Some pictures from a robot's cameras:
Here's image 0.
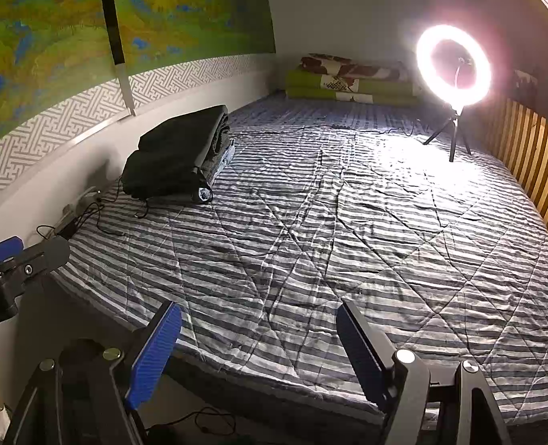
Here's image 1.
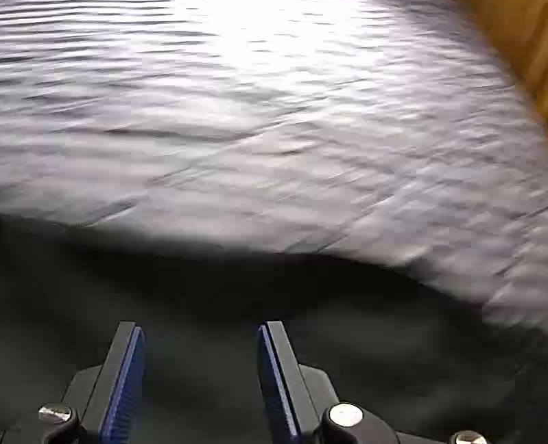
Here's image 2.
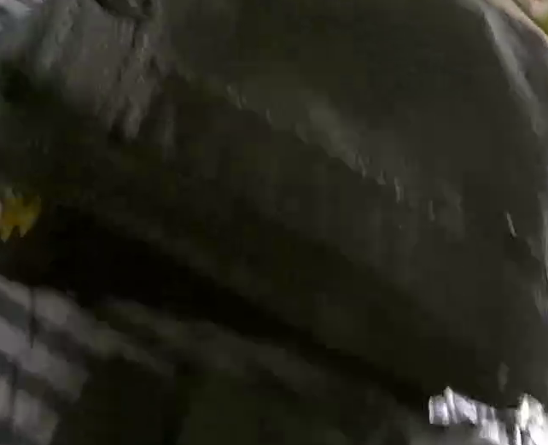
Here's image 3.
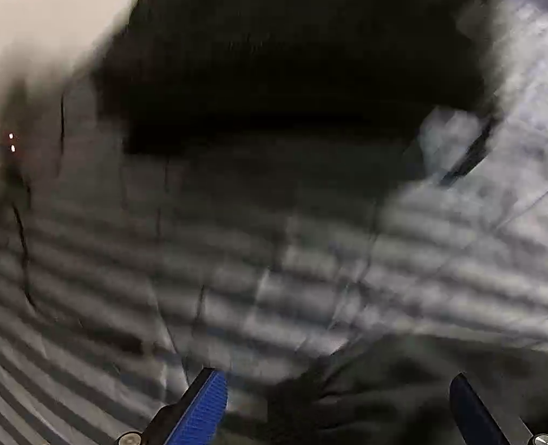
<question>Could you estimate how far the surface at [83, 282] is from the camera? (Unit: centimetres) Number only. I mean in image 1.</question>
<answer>20.9</answer>
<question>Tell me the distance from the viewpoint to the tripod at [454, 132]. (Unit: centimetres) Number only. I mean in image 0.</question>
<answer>56.1</answer>
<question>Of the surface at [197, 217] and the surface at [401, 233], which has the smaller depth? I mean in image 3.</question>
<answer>surface at [401, 233]</answer>
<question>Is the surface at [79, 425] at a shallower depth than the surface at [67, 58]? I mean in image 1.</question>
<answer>yes</answer>
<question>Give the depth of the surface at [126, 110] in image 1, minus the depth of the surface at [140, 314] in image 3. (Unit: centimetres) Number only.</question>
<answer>10.5</answer>
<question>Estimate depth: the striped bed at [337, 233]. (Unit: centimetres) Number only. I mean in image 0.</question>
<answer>38.4</answer>
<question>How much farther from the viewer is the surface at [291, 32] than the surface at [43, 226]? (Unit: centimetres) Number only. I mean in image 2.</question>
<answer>3.8</answer>
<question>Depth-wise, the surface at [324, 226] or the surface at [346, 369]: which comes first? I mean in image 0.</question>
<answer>surface at [346, 369]</answer>
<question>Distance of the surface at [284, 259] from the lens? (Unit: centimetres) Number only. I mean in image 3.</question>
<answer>19.4</answer>
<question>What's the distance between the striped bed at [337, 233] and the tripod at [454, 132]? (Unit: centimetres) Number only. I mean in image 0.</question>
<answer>56.4</answer>
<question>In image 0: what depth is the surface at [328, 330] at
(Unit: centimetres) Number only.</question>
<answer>25.8</answer>
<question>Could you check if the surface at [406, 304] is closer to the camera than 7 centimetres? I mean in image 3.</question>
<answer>no</answer>
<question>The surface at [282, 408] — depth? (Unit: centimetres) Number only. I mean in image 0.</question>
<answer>19.6</answer>
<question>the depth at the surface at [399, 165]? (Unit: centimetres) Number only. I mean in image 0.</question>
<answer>56.2</answer>
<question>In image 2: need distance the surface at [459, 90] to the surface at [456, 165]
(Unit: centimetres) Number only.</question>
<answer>3.8</answer>
